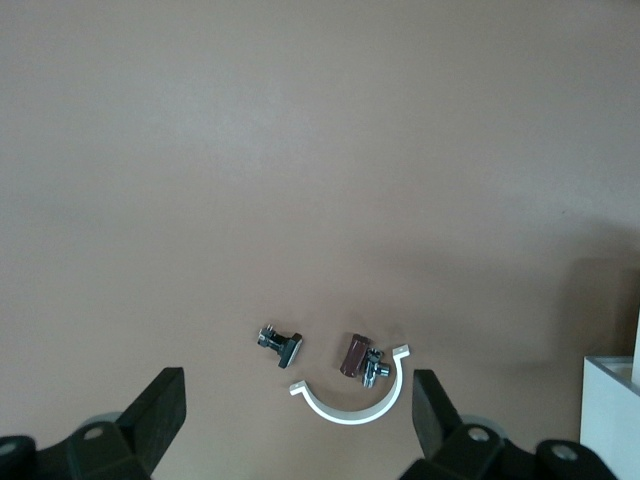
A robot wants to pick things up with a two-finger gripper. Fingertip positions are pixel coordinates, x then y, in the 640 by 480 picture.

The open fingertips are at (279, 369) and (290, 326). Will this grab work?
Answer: Yes

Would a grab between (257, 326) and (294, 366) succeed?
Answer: Yes

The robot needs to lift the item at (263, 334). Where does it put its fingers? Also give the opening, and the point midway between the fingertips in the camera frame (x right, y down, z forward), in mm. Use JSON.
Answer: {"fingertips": [[280, 370], [282, 325]], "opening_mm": 76, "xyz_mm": [-66, 166, 618]}

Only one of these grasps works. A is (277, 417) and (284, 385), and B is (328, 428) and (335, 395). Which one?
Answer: B

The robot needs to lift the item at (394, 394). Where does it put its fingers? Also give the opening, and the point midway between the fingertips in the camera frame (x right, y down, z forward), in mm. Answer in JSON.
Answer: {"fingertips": [[353, 425], [358, 402]], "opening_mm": 43, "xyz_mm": [53, 276, 629]}

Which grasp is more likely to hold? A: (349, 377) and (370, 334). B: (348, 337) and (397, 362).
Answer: A

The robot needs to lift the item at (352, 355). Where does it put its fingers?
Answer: [[345, 338], [378, 381]]

